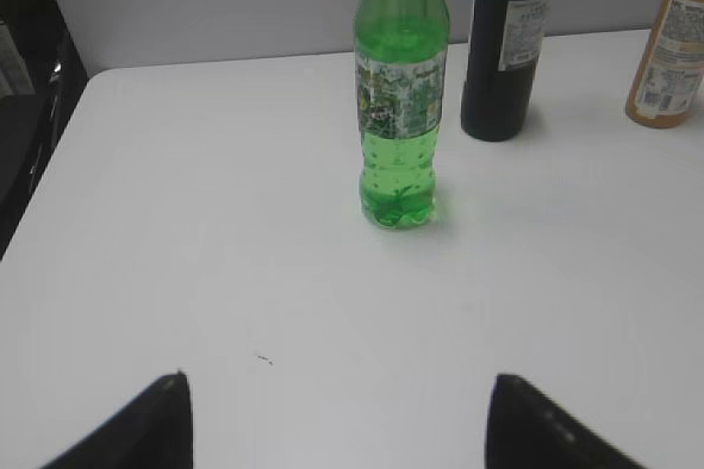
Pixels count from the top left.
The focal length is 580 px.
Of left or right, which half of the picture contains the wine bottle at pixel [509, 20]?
right
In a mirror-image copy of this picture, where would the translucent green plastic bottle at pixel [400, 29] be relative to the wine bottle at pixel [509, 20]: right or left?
right
